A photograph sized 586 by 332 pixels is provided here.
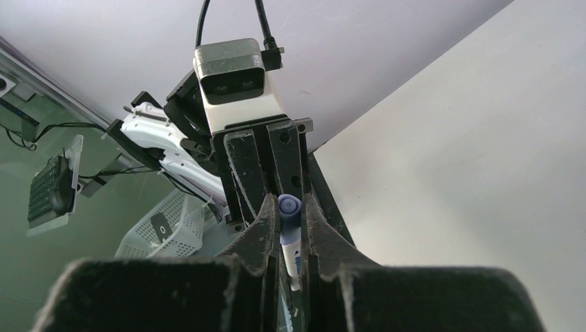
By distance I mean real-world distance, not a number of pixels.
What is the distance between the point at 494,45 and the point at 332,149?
387 millimetres

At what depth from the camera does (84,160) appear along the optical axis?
74.4cm

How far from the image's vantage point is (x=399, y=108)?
2.129 feet

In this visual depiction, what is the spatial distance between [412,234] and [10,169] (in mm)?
943

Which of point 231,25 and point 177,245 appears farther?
point 177,245

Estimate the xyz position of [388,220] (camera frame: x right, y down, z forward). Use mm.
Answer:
(157, 92, 506)

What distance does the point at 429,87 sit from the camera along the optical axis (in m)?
0.627

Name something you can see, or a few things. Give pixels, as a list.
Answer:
- blue cap (288,211)
- white barrel (290,258)

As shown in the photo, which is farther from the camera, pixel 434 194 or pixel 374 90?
pixel 374 90

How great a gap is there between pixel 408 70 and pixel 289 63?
0.316 meters

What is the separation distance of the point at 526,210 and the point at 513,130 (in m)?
0.138

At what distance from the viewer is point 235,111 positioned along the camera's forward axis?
0.750ft

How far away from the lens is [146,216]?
0.940 meters

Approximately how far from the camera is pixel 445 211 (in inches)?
17.67

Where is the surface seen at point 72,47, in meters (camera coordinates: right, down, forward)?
(-0.459, -0.244, 0.606)

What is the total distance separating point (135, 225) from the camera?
0.963 metres

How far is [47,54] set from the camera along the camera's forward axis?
60.4 centimetres

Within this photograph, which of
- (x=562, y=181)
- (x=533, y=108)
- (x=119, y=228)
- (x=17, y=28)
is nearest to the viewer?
(x=562, y=181)
